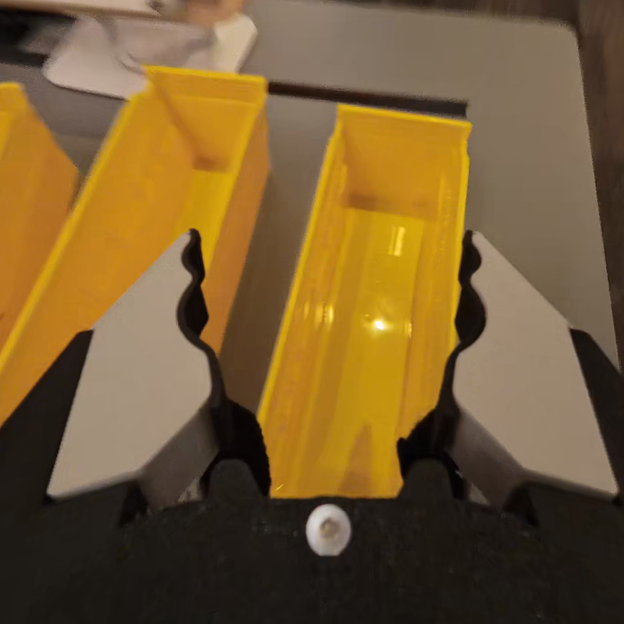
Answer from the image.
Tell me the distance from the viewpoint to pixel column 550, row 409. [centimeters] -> 6.9 centimeters.
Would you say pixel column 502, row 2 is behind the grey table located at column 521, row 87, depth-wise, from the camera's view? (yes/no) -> Yes.
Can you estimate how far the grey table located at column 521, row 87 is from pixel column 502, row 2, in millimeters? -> 1359 millimeters.
